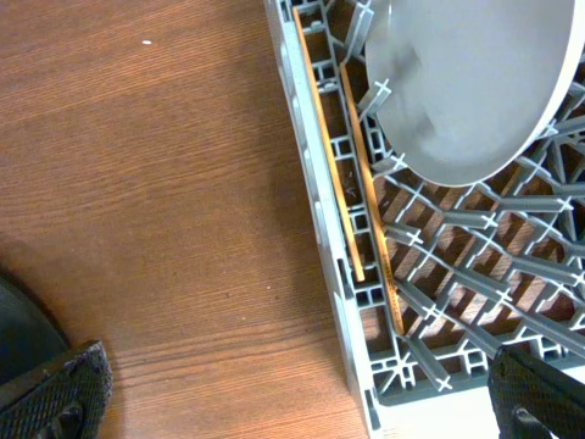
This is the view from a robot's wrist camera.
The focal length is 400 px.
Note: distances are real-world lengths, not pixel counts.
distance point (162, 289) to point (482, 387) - 30 cm
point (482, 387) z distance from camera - 34 cm
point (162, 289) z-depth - 38 cm
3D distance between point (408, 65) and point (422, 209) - 13 cm
